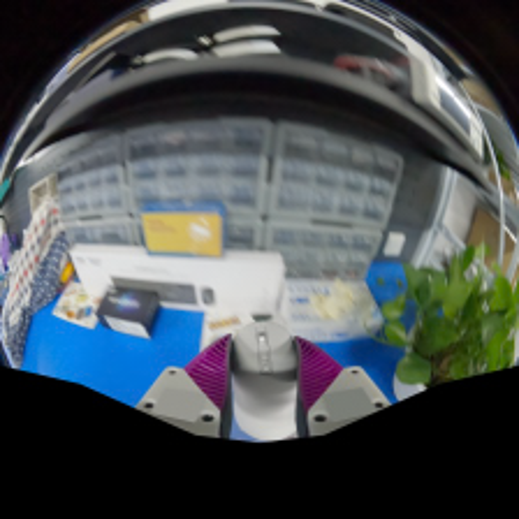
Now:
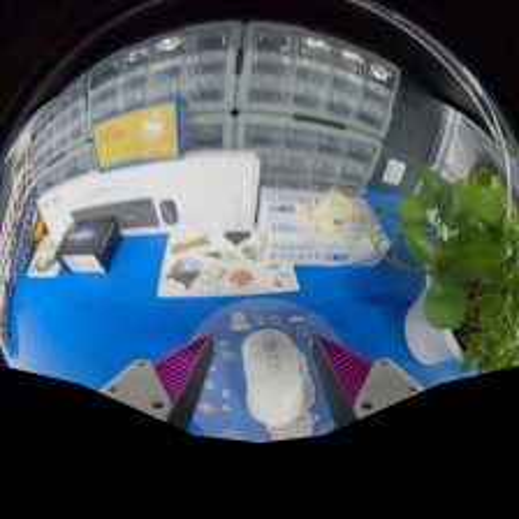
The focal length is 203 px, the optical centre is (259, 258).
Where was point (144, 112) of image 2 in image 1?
[192, 215]
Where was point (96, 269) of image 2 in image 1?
[139, 334]
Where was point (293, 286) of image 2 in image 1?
hidden
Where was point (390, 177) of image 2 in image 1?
[391, 248]
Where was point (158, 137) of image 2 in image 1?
[204, 240]
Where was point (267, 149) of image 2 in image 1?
[289, 247]
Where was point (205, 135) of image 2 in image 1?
[239, 235]
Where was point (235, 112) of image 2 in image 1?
[265, 217]
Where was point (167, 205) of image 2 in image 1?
[208, 292]
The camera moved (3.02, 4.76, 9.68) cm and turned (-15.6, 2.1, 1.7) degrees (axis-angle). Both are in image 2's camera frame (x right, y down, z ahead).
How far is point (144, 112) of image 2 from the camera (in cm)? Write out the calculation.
In image 1: (192, 215)
Lens distortion: too large to triangulate
Depth by eye ≈ 17.7 cm
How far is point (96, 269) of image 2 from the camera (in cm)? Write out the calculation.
In image 1: (139, 334)
Lens distortion: too large to triangulate
Depth by eye ≈ 26.5 cm
